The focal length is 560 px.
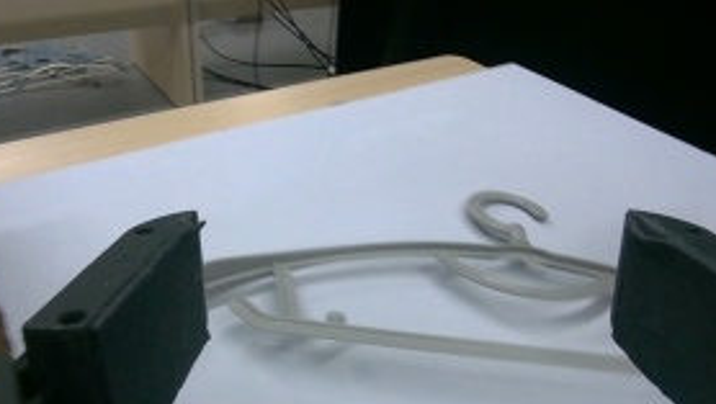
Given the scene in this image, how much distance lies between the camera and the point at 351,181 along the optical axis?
46.3 centimetres

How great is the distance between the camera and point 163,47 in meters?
1.651

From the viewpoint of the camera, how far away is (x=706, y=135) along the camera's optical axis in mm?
941

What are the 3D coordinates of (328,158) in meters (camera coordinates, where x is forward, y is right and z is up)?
(0.493, -0.026, 0.039)

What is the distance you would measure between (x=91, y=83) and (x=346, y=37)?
41.90 inches

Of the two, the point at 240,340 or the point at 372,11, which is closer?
the point at 240,340

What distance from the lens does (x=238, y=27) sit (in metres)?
1.755

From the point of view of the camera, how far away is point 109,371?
0.223 feet

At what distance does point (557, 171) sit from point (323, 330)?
283 millimetres

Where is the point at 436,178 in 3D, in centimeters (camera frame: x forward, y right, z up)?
(47.1, 6.6, 2.0)

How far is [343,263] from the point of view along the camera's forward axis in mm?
377

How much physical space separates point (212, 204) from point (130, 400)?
14.35 inches

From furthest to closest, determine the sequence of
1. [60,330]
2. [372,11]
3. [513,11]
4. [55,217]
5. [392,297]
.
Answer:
1. [372,11]
2. [513,11]
3. [55,217]
4. [392,297]
5. [60,330]

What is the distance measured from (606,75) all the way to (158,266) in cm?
115.9

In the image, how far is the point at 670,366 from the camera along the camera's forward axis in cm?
8.5

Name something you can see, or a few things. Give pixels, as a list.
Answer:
- hanger (426,340)

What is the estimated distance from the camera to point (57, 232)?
393 mm

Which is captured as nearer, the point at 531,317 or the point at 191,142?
the point at 531,317
